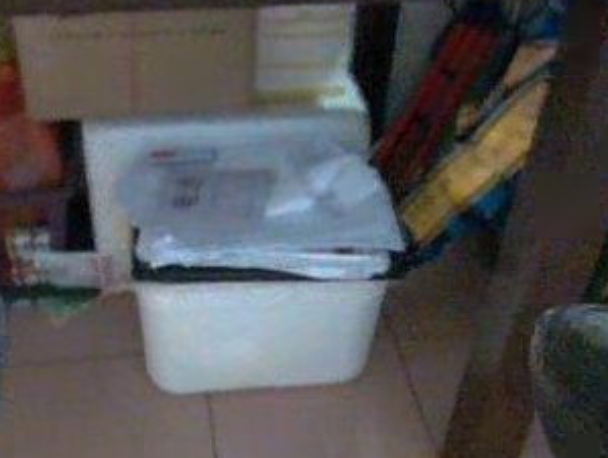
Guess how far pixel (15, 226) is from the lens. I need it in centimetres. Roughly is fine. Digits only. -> 114
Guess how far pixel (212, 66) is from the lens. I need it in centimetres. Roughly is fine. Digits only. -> 107
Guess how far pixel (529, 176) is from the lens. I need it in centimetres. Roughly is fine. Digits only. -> 76
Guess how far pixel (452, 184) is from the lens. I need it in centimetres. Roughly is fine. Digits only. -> 108
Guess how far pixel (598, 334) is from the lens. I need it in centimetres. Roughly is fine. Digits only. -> 9
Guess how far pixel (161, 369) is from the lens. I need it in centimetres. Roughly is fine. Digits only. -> 105
